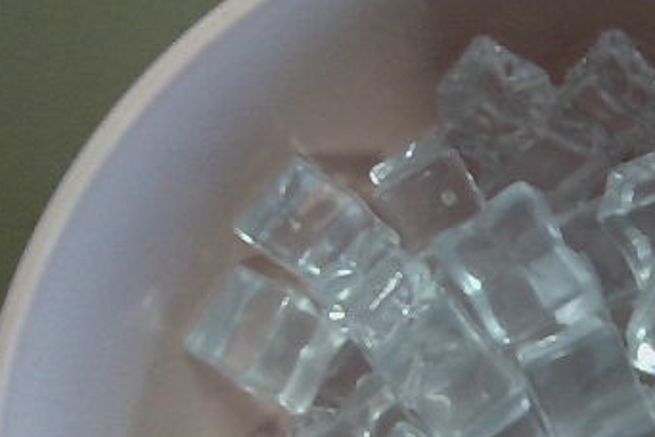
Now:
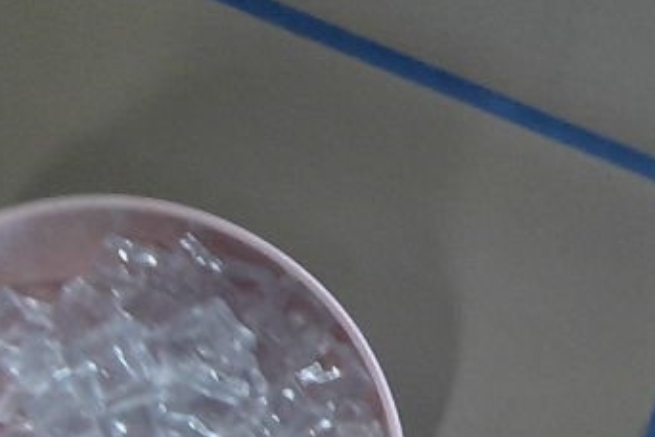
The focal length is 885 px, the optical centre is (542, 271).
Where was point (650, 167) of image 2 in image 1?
out of view
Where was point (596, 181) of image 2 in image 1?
out of view
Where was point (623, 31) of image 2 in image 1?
out of view
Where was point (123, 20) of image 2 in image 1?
out of view
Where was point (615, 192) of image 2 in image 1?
out of view
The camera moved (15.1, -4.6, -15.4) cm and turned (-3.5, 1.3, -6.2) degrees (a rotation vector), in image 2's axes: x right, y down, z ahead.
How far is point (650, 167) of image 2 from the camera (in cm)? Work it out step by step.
Same point in image 1: out of view, so can't triangulate
Depth ≈ 39.3 cm
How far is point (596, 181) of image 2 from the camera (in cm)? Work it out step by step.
Same point in image 1: out of view, so can't triangulate
Depth ≈ 39.3 cm
